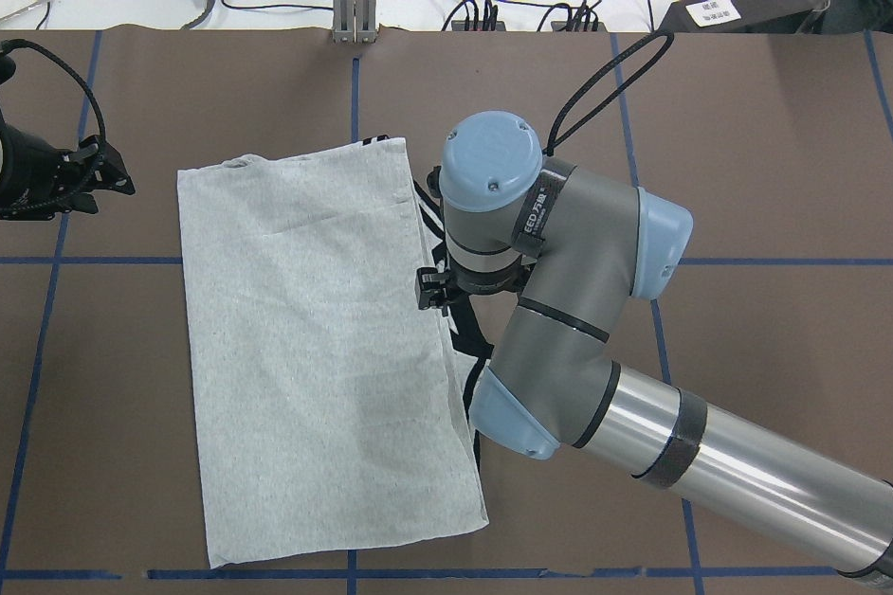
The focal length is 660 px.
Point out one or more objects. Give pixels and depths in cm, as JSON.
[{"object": "aluminium frame post", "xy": [353, 21], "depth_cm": 99.3}]
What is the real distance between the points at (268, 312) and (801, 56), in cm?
91.5
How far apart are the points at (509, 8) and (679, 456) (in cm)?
99.4
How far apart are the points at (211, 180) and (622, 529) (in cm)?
69.9
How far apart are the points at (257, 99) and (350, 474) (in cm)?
57.6
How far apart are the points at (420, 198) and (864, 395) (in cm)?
62.6
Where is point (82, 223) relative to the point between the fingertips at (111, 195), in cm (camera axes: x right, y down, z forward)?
-10.9, 0.0, 17.4
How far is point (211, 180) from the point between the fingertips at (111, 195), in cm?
20.7
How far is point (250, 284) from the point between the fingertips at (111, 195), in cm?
21.1
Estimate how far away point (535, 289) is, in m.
0.51
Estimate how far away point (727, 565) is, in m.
0.77
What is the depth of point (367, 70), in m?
1.01
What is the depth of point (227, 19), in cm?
118.7
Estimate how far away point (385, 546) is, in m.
0.76
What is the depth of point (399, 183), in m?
0.92
